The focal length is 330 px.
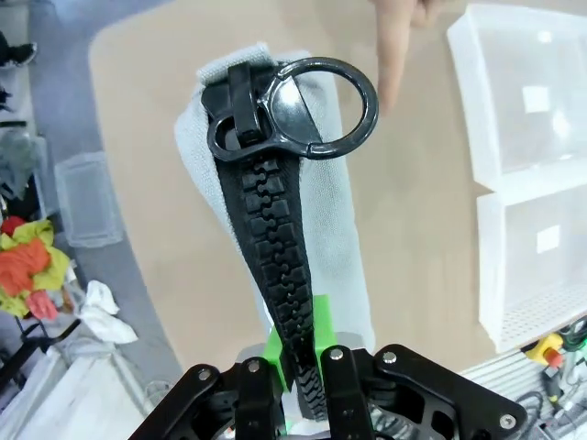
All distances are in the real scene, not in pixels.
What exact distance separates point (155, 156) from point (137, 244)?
113 mm

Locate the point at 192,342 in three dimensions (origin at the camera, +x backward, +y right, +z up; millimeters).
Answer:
(-426, -142, -162)

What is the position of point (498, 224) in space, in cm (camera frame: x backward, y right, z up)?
(-32.6, 22.7, 0.1)

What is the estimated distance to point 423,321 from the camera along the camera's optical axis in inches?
17.01

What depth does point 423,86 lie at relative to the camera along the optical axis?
0.345m

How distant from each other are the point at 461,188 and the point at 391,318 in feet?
0.641

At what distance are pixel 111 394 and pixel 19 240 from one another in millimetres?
850

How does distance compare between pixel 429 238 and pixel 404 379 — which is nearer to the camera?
pixel 404 379

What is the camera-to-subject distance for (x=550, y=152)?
366 millimetres

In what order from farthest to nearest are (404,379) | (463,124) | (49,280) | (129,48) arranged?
(49,280) → (463,124) → (129,48) → (404,379)

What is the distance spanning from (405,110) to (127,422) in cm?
176.9

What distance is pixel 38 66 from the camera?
3.435 ft

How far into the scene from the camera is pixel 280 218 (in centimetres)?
10.9

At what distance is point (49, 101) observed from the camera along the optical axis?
1.097m

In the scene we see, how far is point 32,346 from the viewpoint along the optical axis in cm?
125.5

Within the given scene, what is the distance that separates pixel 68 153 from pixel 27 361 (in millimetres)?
1238

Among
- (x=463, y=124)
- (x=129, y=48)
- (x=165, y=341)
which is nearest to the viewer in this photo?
(x=129, y=48)

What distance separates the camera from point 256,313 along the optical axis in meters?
0.415

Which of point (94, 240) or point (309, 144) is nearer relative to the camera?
point (309, 144)

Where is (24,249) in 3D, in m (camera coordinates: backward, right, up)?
(-1.051, -1.121, -0.102)

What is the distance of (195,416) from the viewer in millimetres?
96

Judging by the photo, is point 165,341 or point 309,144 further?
point 165,341

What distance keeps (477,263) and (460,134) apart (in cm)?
17.8
